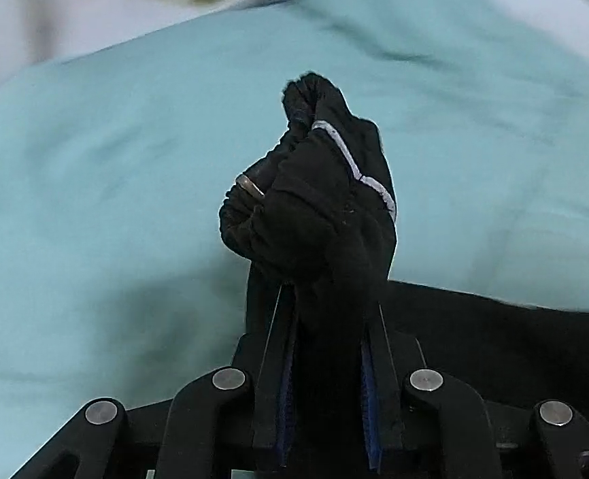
Prompt: Tell me: pixel [18, 407] or the sheet @ [35, 235], which is nearer the camera? Use a full sentence.
Response: Weighing pixel [18, 407] against the sheet @ [35, 235] for camera distance, the nearer is pixel [18, 407].

Prompt: In this picture, how far from the camera is pixel [429, 89], in centimetres? Use a full sentence.
Response: The range from the camera to pixel [429, 89] is 49.6 cm.

Prompt: How far back from the lens is pixel [72, 381], in centimetres? Use a full sentence.
Response: The scene depth at pixel [72, 381] is 24.9 cm.

Prompt: What's the distance from my viewpoint to pixel [360, 278], in centimetres? Use a full sentence.
Response: The picture puts pixel [360, 278] at a depth of 9.9 cm.

Prompt: Please report the distance between the lens and pixel [432, 162]. In centimetres, please. Use a full sentence.
Response: From the lens, pixel [432, 162] is about 40.9 cm away.

Prompt: From where this photo was taken, how far away is pixel [294, 299], in centimetres? Use a full sentence.
Response: The distance between the lens and pixel [294, 299] is 10.6 cm.

